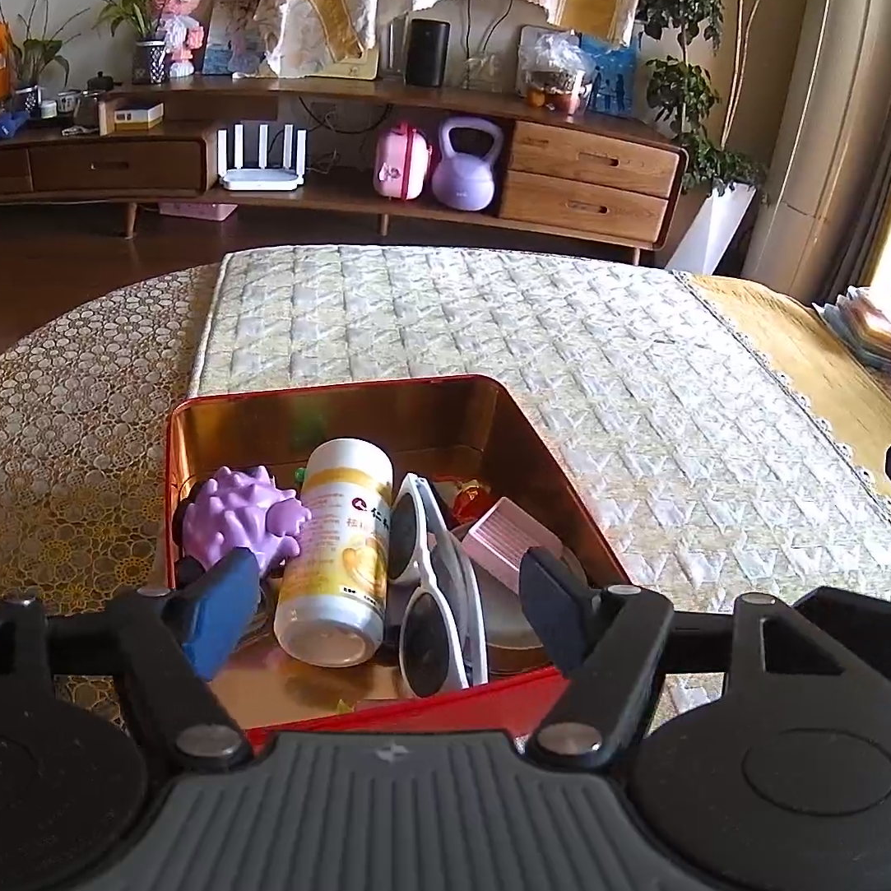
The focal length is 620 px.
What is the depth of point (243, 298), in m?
0.500
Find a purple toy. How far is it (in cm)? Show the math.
Position in the image: (234, 511)
Endpoints: (185, 512), (303, 526)
Span in the image = sqrt((303 - 185)**2 + (526 - 512)**2) = 119 px
Actual span ~ 4.9 cm
Depth = focal length * actual span / span in the image = 620 * 4.9 / 119 = 25.5 cm
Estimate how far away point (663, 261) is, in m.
1.777
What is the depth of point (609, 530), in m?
0.343
